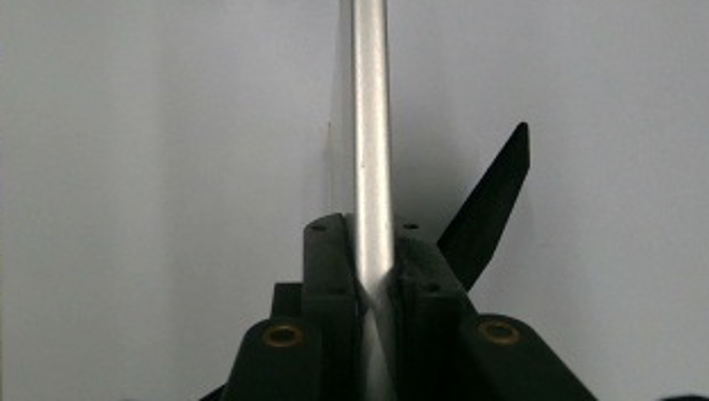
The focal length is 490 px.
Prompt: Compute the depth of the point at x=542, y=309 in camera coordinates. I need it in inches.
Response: 9.4 in

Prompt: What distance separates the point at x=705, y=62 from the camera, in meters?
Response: 0.269 m

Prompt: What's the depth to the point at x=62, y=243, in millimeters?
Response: 225 mm

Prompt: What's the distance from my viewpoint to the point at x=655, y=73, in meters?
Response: 0.266 m

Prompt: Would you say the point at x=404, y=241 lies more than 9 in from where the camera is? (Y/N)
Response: N

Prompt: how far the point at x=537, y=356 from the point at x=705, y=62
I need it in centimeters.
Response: 27.1 cm

